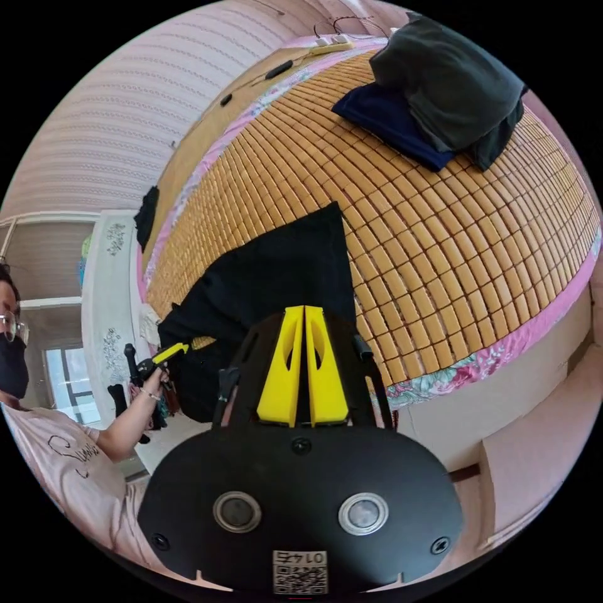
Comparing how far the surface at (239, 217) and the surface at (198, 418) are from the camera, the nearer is the surface at (239, 217).
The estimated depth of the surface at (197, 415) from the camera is 58 cm.
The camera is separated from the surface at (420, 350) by 22 cm.
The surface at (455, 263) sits 19 cm from the camera.
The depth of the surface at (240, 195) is 41 cm.
